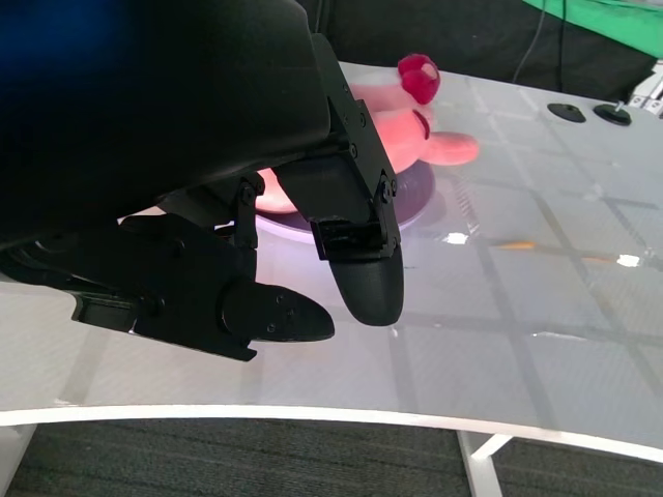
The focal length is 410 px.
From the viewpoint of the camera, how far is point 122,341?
22.7 centimetres

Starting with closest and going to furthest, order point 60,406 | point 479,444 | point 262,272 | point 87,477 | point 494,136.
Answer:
point 60,406
point 262,272
point 494,136
point 87,477
point 479,444

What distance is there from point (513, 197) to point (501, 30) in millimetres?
735

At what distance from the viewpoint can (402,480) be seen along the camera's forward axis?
0.90 metres

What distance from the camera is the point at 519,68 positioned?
100.7cm

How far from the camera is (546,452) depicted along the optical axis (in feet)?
3.33

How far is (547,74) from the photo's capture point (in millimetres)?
1011

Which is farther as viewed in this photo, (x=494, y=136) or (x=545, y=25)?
(x=545, y=25)

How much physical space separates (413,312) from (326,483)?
74.2 cm

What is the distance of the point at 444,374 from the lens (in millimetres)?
253

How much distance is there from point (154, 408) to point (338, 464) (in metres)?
0.80

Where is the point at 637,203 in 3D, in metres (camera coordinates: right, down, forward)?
(0.341, -0.051, 0.462)

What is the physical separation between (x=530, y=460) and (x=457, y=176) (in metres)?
0.89

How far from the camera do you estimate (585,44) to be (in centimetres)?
96.7

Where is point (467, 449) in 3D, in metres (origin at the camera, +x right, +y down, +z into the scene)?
(0.304, 0.470, 0.950)

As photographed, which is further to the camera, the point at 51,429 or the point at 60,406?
the point at 51,429

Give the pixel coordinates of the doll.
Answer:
[409,128]

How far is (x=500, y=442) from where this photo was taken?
90.9 cm
